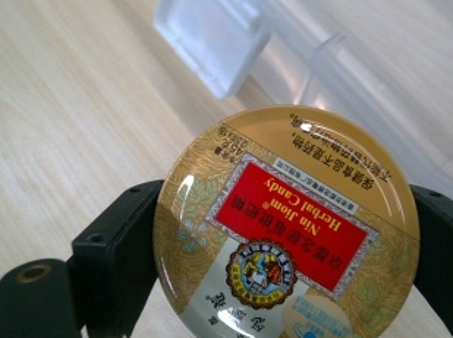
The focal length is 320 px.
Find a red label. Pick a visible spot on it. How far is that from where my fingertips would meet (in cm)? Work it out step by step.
Where the fingertips would meet: at (272, 194), depth ≈ 11.2 cm
Red label: at (267, 211), depth ≈ 7.9 cm
Ahead = object depth - fingertip depth = 7.9 - 11.2 = -3.3 cm
Right of the fingertips ≈ -0.4 cm
Down from the fingertips ≈ 0.2 cm
Distance = √(ahead² + right² + down²) = √((-3.3)² + (-0.4)² + 0.2²) = 3.3 cm
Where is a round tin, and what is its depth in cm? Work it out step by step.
Pixel: (288, 237)
Opposite edges: (154, 227), (418, 227)
Size in the image = 418 - 154 = 264 px
Actual size ≈ 6.7 cm
Depth = focal length × actual size / size in the image = 320 × 6.7 / 264 = 8.1 cm
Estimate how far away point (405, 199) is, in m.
0.079
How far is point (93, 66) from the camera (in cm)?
24.4
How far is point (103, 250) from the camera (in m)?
0.063
